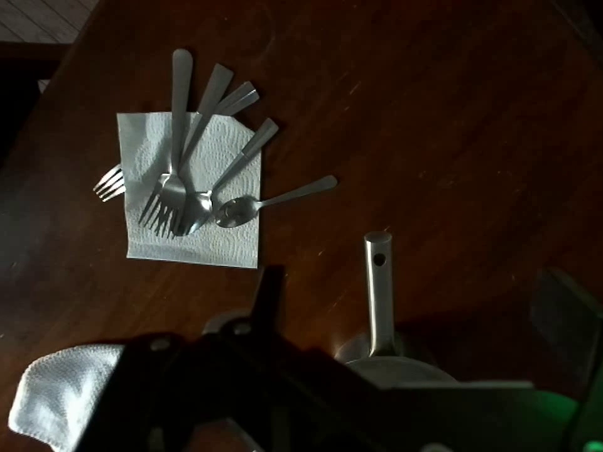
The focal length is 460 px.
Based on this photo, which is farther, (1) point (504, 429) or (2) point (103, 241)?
(2) point (103, 241)

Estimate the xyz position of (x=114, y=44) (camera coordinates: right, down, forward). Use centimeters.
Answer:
(-17.8, -17.4, 45.2)

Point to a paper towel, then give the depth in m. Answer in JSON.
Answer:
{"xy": [220, 250], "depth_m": 0.526}

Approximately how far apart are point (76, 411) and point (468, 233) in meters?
0.53

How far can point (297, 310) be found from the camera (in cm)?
54.4

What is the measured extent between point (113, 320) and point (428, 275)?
38.2 centimetres

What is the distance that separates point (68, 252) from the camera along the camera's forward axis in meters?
0.55

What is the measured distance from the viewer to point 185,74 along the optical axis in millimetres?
454

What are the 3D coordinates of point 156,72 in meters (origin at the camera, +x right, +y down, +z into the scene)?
(-0.141, -0.150, 0.458)

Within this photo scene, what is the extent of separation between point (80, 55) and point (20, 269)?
0.27 m

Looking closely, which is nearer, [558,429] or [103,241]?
[558,429]

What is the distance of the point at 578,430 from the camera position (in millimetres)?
71

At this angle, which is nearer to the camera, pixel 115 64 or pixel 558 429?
pixel 558 429

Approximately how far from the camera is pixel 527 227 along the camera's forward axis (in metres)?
0.48

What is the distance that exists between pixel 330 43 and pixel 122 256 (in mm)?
329

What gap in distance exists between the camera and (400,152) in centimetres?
46.7

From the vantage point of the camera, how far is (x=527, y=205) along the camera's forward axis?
0.47 m

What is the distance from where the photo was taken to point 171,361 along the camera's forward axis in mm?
102
